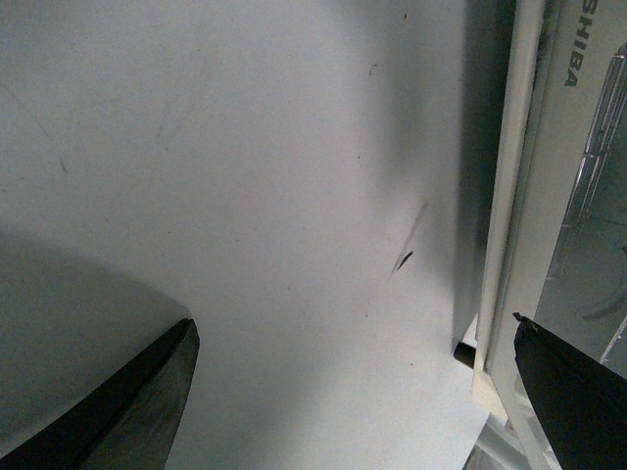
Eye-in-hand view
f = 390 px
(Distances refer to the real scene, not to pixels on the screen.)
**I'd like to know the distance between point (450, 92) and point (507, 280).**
They're about 11.0 cm apart.

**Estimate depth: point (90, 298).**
The camera is 7.8 cm from point (90, 298).

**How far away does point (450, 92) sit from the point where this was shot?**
16.9 cm from the camera.

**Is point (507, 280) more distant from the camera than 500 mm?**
nope

